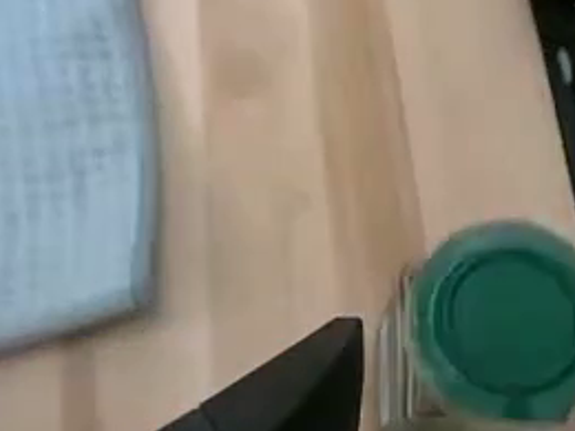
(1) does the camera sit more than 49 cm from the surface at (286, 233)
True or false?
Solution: False.
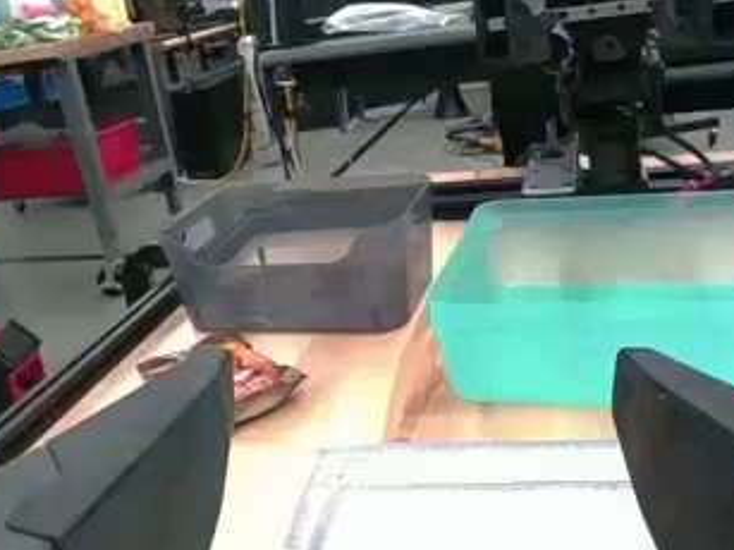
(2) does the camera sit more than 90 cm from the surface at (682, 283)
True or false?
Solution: False.
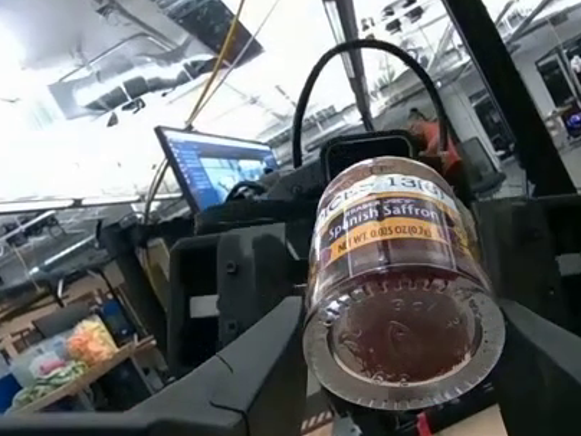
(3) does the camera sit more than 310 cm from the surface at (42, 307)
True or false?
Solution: True.
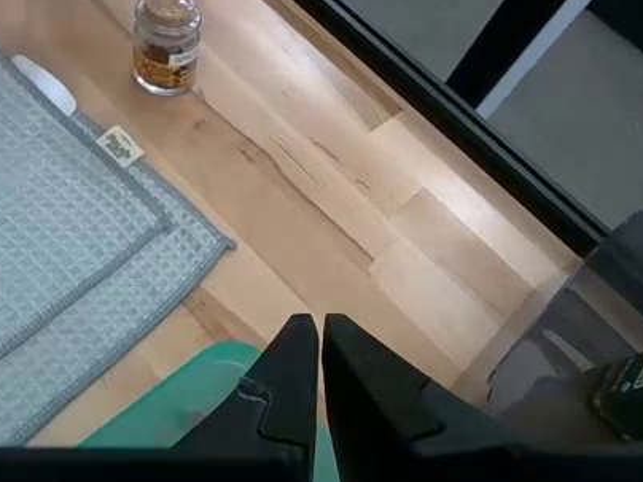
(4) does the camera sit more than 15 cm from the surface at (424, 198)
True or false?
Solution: True.
